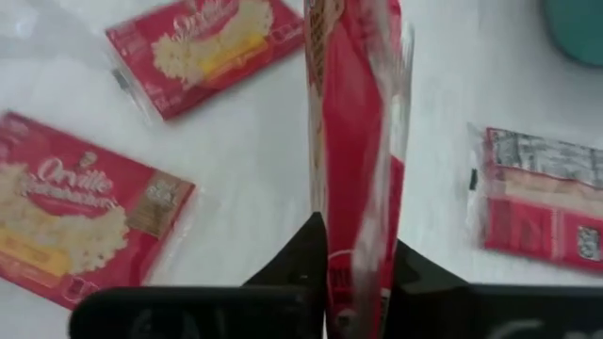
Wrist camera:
Taking 3.1 centimetres as the threshold, is the spot at (390, 143) beyond it from the camera?
A. Yes
B. No
Answer: A
Compute the depth of the spot at (421, 73) in camera coordinates.
A. 27.7 centimetres
B. 19.2 centimetres
C. 13.2 centimetres
Answer: A
the camera and the spot at (517, 41) more than 40 centimetres apart?
A. Yes
B. No
Answer: B
Can you see whether the spot at (432, 146) or the spot at (27, 245) is farther from the camera?
A. the spot at (432, 146)
B. the spot at (27, 245)
Answer: A
